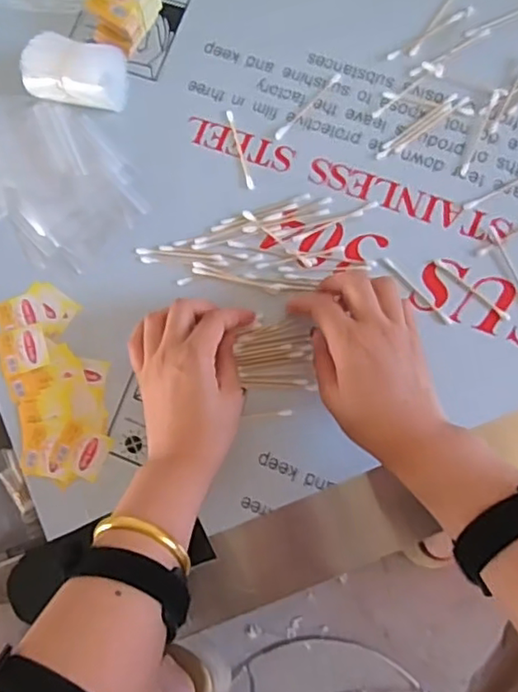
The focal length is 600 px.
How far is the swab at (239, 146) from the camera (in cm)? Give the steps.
Edge pixels: (226, 110), (251, 190)
True size ≈ 7.2 cm
Size in the image = √((251 − 226)² + (190 − 110)²) = 84 px
Depth = focal length × true size ÷ size in the image = 600 × 7.2 ÷ 84 = 51.4 cm
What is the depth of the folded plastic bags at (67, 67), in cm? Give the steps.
Edge pixels: (19, 61), (128, 81)
True size ≈ 9.5 cm
Size in the image = √((128 − 19)² + (81 − 61)²) = 111 px
Depth = focal length × true size ÷ size in the image = 600 × 9.5 ÷ 111 = 51.4 cm
